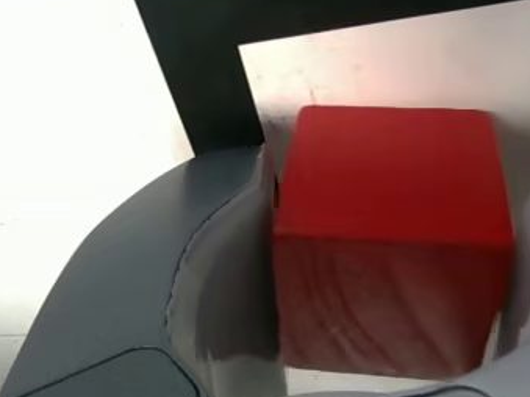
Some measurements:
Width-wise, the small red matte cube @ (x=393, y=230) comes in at 3.9 centimeters.
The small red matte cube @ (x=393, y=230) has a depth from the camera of 10.3 centimeters.
